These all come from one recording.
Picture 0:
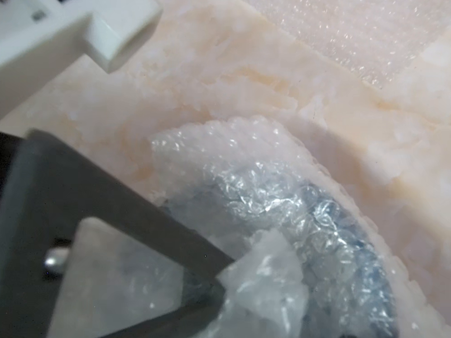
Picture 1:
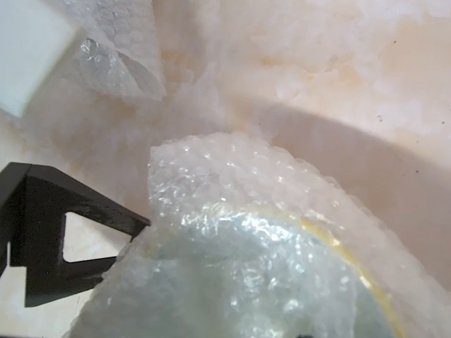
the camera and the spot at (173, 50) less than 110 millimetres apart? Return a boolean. false
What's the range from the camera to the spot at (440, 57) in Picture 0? Roughly 193 millimetres.
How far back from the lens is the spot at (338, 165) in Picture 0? 186 millimetres or so.
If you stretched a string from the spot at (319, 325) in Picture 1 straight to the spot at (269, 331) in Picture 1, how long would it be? approx 19 millimetres
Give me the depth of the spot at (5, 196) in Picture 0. 76 millimetres, roughly.
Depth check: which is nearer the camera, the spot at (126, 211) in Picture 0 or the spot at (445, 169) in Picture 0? Going with the spot at (126, 211) in Picture 0.
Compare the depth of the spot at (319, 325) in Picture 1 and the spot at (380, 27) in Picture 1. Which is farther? The spot at (380, 27) in Picture 1 is further away.
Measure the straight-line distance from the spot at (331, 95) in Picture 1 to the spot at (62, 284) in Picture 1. I'd say 176 millimetres.
